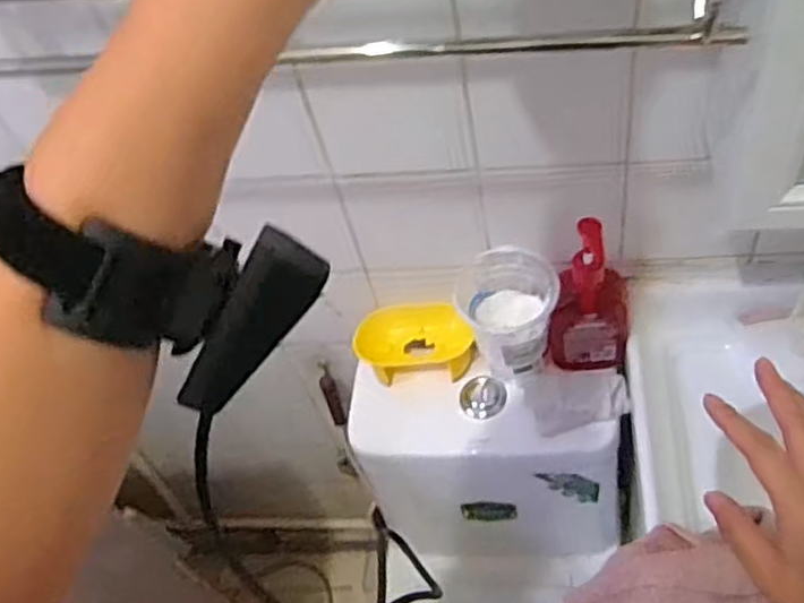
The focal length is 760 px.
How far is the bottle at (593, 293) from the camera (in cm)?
86.9
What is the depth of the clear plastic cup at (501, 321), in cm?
90.3
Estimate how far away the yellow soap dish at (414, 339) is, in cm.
96.3
